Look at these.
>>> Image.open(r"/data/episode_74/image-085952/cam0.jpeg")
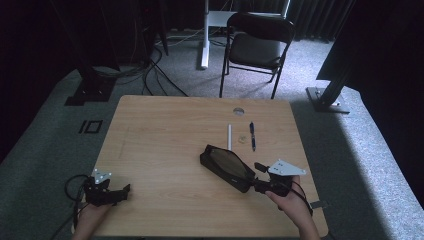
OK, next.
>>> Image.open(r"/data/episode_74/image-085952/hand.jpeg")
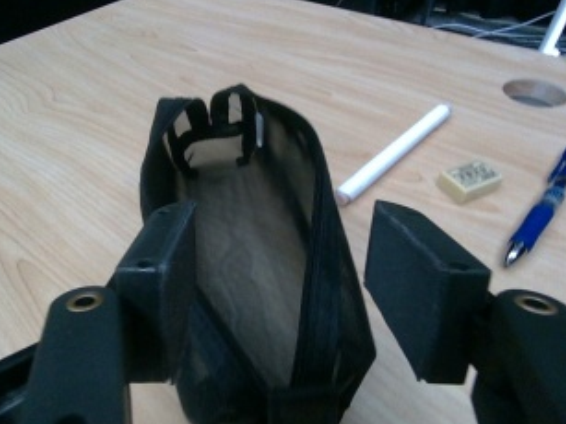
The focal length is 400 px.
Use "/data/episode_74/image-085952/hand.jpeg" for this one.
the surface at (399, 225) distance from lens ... 93 mm
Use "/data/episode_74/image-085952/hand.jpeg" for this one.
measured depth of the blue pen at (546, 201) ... 259 mm
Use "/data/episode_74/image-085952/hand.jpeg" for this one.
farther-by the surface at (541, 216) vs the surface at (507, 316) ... 183 mm
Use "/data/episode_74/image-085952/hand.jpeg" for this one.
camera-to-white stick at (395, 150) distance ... 297 mm
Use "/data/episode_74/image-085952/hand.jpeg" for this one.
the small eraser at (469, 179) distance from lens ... 271 mm
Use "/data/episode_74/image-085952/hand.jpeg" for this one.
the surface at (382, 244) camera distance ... 100 mm
